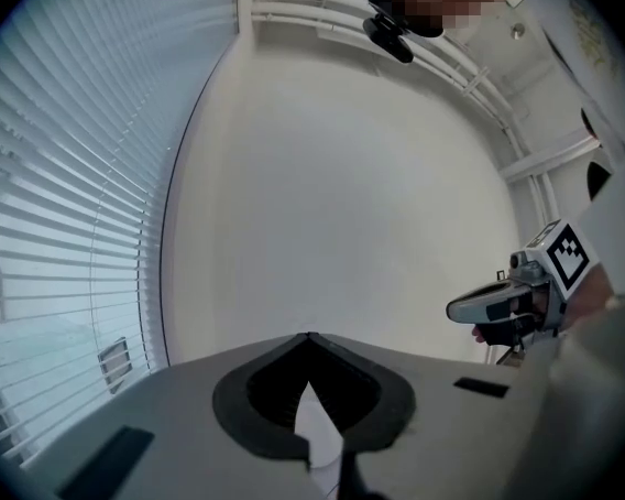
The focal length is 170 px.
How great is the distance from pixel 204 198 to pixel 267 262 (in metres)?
0.34

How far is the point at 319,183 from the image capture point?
2.309 feet

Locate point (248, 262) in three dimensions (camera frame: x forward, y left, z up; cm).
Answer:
(60.8, 24.7, -4.8)

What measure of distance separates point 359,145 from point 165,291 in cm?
98.4

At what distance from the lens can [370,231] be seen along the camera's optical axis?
72.2cm

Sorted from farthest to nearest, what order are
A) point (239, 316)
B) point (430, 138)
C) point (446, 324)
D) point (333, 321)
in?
point (430, 138), point (446, 324), point (333, 321), point (239, 316)

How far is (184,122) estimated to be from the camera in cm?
32.8

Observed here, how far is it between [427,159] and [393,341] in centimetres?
108.8

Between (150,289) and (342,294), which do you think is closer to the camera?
(150,289)

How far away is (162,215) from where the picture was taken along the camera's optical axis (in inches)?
11.60

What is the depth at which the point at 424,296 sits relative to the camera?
2.449 feet

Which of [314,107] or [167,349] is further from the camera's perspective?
[314,107]

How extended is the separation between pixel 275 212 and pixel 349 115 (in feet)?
2.41

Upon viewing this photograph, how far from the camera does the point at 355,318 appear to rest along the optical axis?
0.66m

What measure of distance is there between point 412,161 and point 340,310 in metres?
0.92

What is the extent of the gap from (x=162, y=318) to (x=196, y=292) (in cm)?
19.8

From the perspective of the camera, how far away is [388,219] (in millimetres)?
750

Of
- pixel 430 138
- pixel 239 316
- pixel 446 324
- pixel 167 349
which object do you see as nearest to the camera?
pixel 167 349

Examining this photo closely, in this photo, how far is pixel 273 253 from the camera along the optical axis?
0.63 m

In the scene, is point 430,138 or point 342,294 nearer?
point 342,294

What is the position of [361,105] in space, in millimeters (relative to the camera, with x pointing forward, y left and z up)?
(835, -314, 904)

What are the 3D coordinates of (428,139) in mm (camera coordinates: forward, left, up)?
(917, -817, 776)

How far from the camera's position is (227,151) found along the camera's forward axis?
64.2cm
